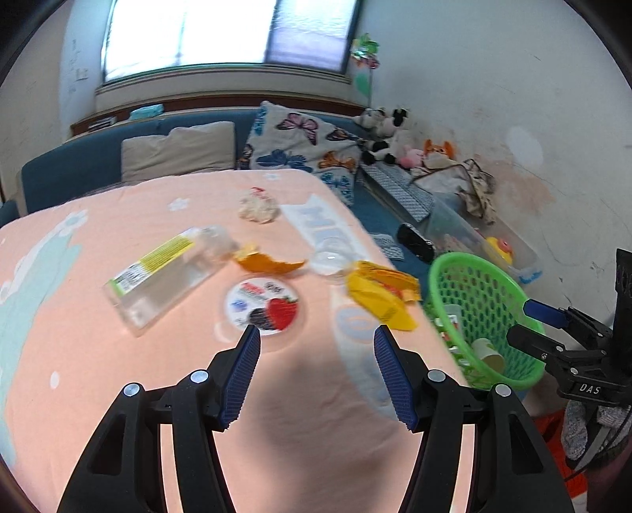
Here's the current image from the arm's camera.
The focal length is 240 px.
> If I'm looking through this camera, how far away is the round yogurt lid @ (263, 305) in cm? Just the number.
24.0
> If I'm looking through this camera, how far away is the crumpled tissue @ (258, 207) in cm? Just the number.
35.1
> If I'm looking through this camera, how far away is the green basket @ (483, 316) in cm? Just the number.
42.2
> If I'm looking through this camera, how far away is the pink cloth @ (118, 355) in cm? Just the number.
17.4
